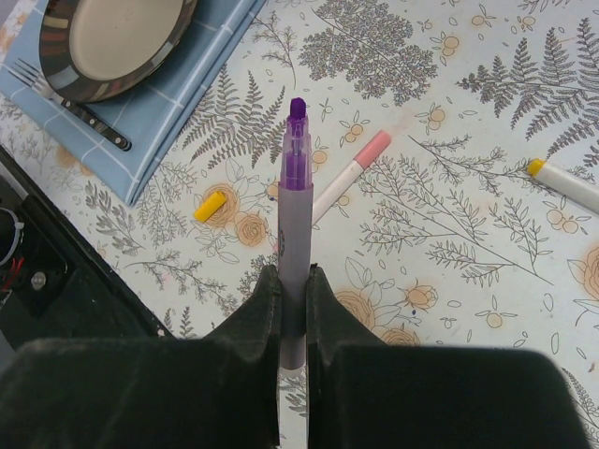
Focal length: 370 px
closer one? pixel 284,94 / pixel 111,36 Pixel 284,94.
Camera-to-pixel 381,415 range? Roughly 3 centimeters.
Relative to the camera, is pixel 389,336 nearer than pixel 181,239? Yes.
